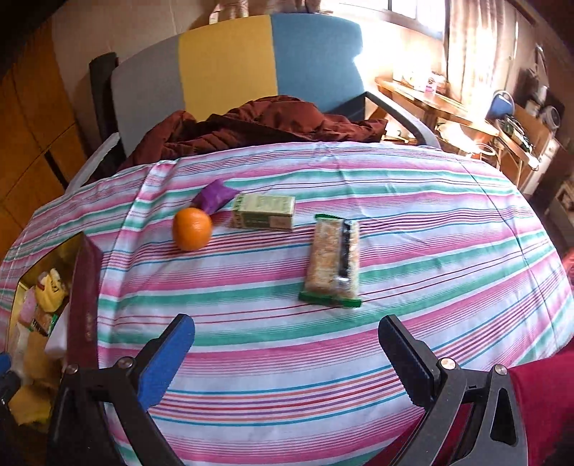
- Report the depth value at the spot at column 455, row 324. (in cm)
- about 18.0 cm
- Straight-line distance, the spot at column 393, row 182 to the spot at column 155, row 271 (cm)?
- about 36.4 cm
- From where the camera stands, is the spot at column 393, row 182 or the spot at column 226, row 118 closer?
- the spot at column 393, row 182
